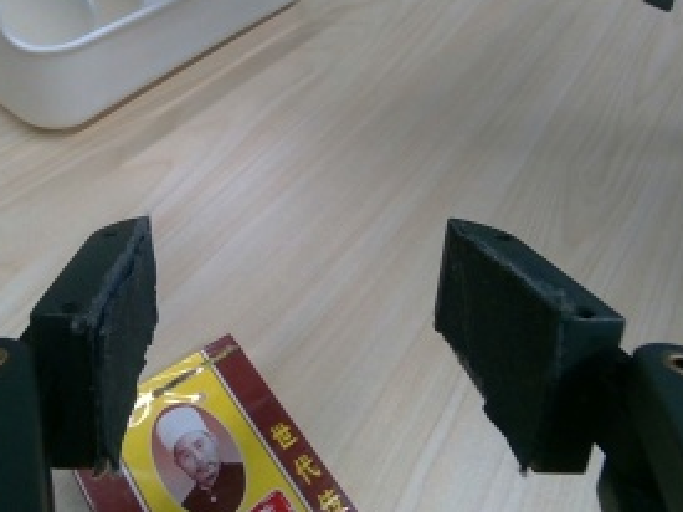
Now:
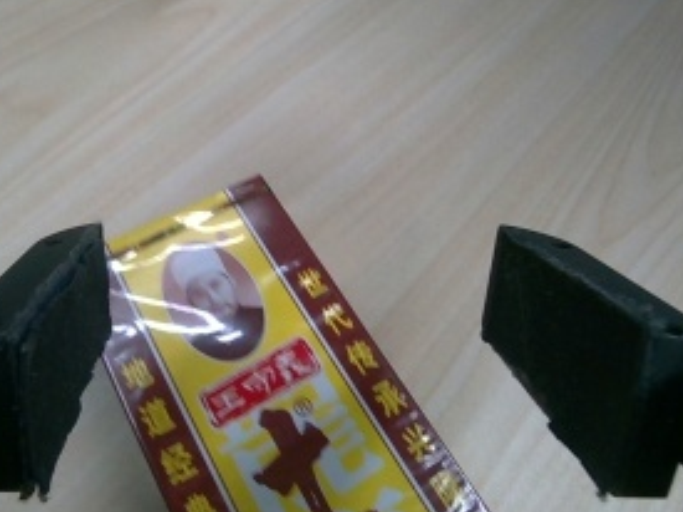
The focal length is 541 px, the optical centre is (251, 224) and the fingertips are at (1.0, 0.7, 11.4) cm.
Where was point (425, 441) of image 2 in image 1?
out of view
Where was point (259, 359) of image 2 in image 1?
out of view
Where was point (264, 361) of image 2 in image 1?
out of view
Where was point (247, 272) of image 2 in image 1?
[225, 428]
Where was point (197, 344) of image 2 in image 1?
[185, 503]
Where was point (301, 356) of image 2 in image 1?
[280, 509]
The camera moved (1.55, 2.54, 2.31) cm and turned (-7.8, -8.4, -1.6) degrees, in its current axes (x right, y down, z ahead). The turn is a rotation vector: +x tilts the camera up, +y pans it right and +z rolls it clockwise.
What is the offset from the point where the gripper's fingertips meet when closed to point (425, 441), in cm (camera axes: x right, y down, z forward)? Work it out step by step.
Same point in image 1: out of view, so can't triangulate
Depth: about 11.9 cm
Right of the camera = (x - centre x) * depth / focal length = (425 - 251) * 11.9 / 541 = 3.8 cm
Down from the camera = (y - centre y) * depth / focal length = (441 - 224) * 11.9 / 541 = 4.8 cm
Offset = (right, down, depth) - fingertips = (3.8, 4.8, 11.9) - (1.0, 0.7, 11.4) = (2.8, 4.1, 0.5) cm
Would the fingertips close on that exact spot? no
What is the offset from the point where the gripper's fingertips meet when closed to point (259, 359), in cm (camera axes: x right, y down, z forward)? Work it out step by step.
Same point in image 1: out of view, so can't triangulate
Depth: about 12.7 cm
Right of the camera = (x - centre x) * depth / focal length = (259 - 251) * 12.7 / 541 = 0.2 cm
Down from the camera = (y - centre y) * depth / focal length = (359 - 224) * 12.7 / 541 = 3.2 cm
Offset = (right, down, depth) - fingertips = (0.2, 3.2, 12.7) - (1.0, 0.7, 11.4) = (-0.8, 2.5, 1.3) cm
Would the fingertips close on that exact spot? no
